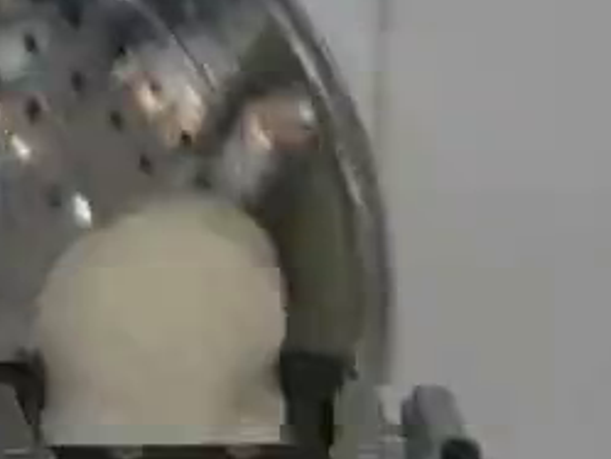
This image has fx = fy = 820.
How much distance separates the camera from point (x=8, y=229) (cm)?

30.2

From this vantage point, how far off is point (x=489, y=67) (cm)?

59.1

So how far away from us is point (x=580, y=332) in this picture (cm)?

49.1

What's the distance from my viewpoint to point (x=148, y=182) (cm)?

34.0

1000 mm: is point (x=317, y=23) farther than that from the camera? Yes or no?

No

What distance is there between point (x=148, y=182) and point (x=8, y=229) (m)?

0.065

